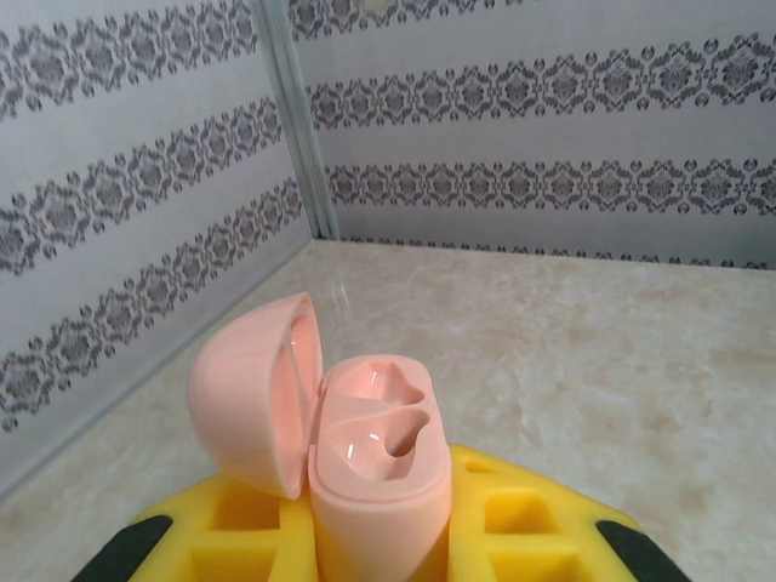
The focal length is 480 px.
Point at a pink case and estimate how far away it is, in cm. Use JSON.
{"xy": [365, 433], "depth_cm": 7.9}
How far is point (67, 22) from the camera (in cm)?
48.4
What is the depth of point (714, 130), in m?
0.55
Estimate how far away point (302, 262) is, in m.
0.77
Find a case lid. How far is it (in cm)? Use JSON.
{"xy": [255, 387], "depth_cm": 6.5}
